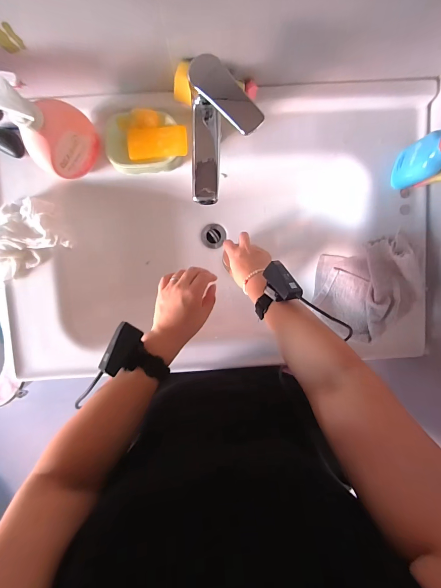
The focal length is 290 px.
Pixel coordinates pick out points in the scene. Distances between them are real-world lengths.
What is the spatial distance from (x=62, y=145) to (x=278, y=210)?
444 mm

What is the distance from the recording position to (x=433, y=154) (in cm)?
45.3

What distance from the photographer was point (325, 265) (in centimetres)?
65.2

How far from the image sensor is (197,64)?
1.126 ft

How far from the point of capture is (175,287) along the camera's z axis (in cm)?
45.2

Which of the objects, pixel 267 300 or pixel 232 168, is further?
pixel 232 168

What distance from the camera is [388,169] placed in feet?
1.82

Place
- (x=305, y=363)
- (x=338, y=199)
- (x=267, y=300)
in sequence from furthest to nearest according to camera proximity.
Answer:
(x=338, y=199), (x=267, y=300), (x=305, y=363)

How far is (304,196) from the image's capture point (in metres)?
0.65

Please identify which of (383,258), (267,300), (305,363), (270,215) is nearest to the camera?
(305,363)

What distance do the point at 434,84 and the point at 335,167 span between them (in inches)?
7.93

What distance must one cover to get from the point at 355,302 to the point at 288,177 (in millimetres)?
304

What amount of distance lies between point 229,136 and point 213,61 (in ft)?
0.91

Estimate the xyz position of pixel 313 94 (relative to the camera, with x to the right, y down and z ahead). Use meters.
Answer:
(0.177, -0.379, 0.552)

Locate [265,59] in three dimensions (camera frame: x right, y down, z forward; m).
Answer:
(0.070, -0.363, 0.451)

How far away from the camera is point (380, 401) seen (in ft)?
1.07

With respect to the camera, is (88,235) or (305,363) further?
(88,235)

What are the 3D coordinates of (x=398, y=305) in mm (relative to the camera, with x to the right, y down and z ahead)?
(341, 22, 557)

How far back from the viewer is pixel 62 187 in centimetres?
54.1

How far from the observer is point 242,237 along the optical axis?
60.4 centimetres

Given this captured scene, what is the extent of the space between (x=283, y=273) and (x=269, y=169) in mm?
300

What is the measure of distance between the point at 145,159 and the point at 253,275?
27.7 centimetres

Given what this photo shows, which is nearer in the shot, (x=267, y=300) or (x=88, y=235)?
(x=267, y=300)
